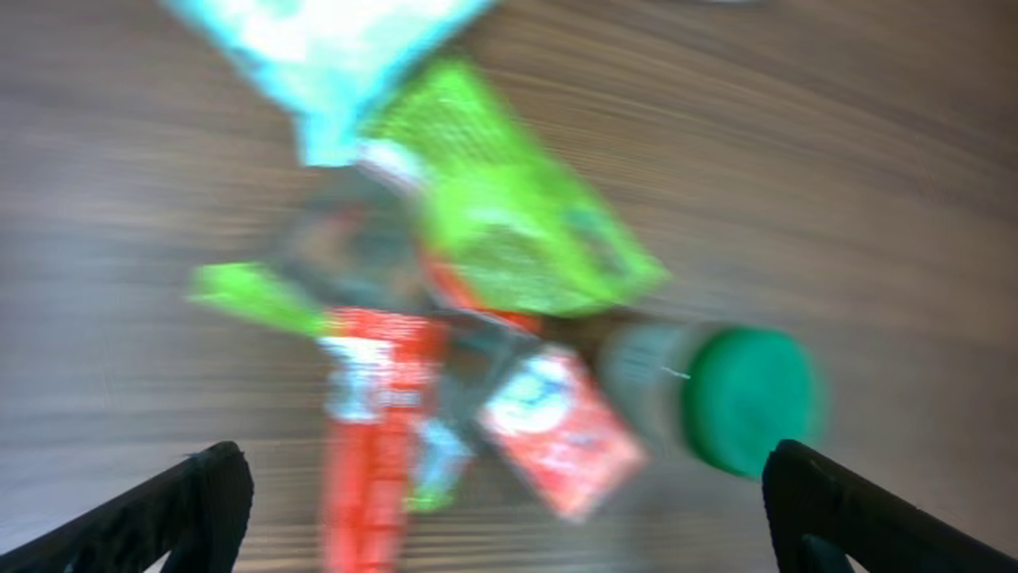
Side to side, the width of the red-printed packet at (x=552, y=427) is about 5.3 cm.
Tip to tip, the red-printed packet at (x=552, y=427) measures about 7.9 cm.
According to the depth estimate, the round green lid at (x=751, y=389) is 21.6 cm from the camera.
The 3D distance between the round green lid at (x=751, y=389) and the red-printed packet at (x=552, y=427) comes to 8.9 cm.
